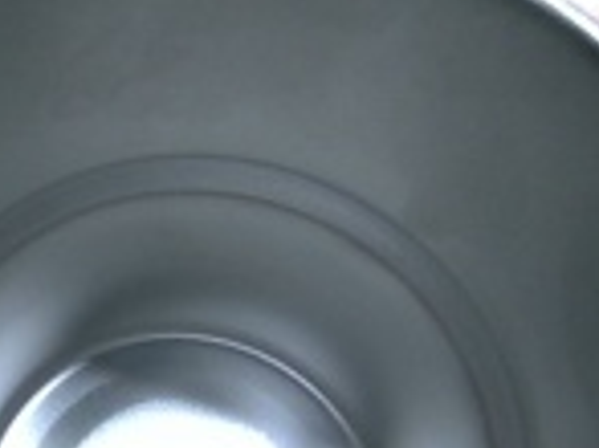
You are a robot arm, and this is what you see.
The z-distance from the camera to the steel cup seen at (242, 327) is 113 mm.
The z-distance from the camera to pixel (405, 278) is 95 mm.
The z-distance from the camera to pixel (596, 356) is 76 mm.
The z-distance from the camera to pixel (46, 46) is 77 mm.
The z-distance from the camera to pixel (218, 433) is 116 mm.
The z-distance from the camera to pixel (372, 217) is 94 mm.
